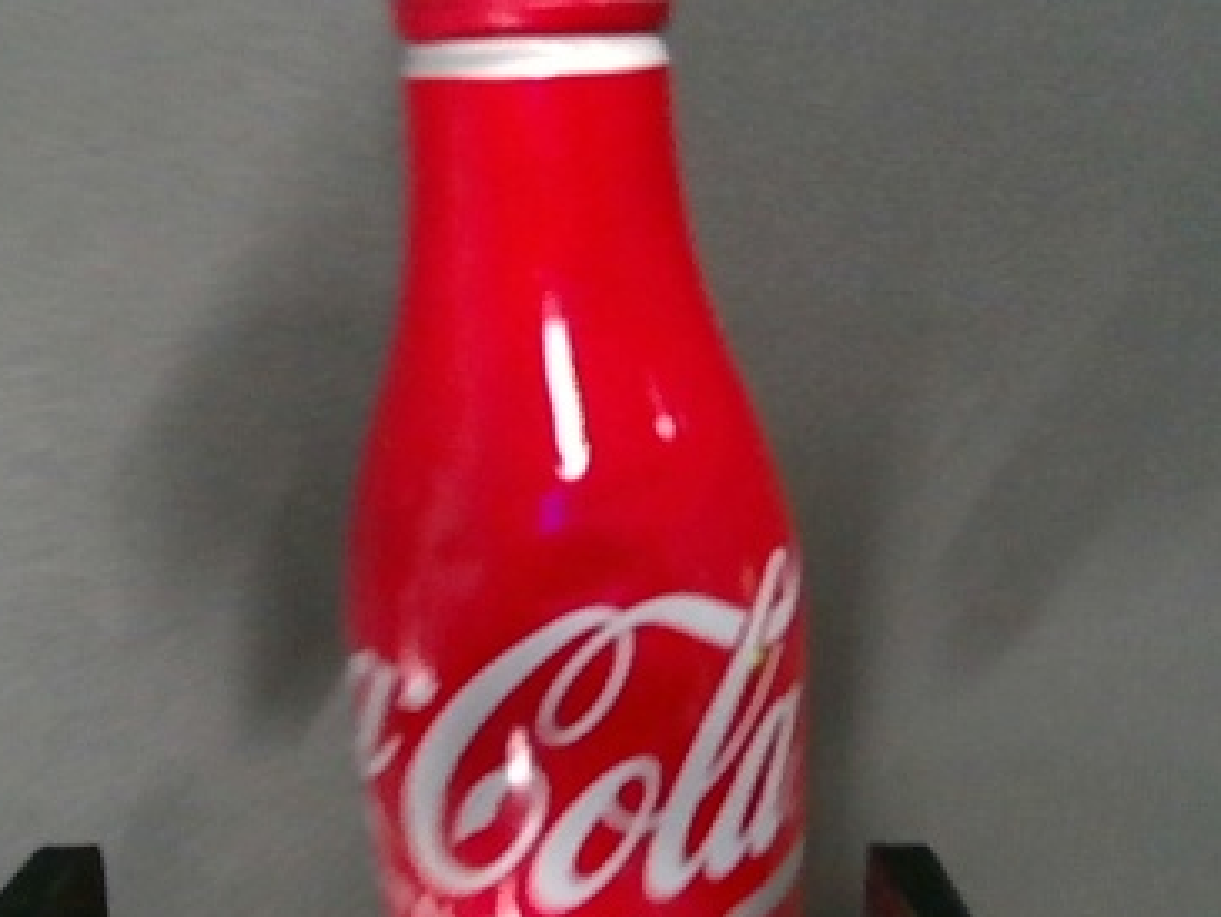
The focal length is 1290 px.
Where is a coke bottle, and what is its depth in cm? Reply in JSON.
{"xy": [573, 624], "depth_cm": 11.4}
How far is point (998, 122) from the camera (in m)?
0.16
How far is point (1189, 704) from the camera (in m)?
0.18
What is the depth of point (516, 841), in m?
0.12
